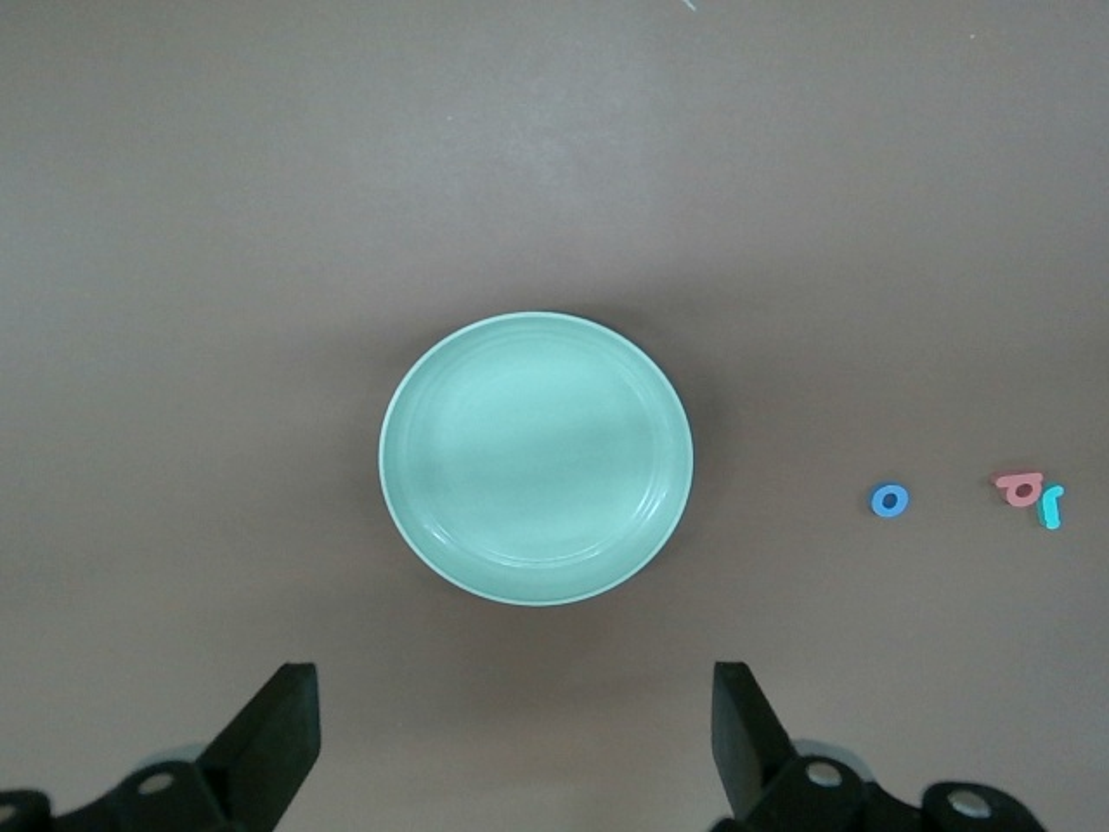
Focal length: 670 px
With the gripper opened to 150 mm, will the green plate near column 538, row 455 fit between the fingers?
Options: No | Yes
No
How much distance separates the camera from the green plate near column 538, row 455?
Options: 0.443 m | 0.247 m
0.443 m
